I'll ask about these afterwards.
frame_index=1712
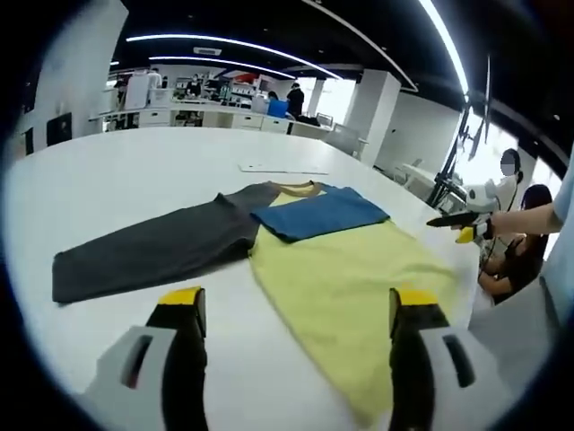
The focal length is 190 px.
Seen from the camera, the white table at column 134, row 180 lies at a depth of 30 centimeters.
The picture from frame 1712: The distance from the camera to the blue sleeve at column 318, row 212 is 36 centimeters.
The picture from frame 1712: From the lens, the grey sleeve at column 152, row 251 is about 18 centimeters away.
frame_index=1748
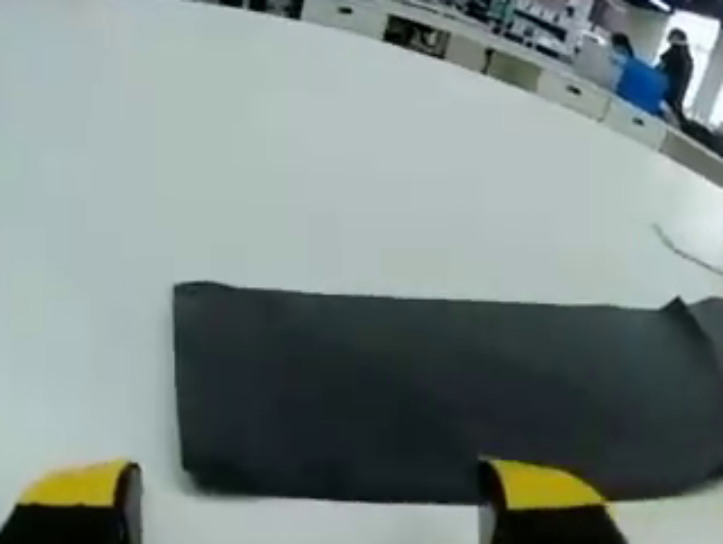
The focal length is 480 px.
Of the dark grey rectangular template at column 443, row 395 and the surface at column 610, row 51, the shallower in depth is the dark grey rectangular template at column 443, row 395.
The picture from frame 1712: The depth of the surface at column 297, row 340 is 15 centimeters.
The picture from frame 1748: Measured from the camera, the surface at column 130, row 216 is 22 centimeters away.
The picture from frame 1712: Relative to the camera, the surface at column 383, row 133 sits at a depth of 399 centimeters.
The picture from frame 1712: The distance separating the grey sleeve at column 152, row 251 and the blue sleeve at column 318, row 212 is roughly 29 centimeters.
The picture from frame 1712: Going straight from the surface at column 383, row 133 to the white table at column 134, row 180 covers 481 centimeters.
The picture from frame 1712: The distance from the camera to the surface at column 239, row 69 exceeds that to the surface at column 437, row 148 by 143 centimeters.
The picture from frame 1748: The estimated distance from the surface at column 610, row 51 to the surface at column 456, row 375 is 290 centimeters.
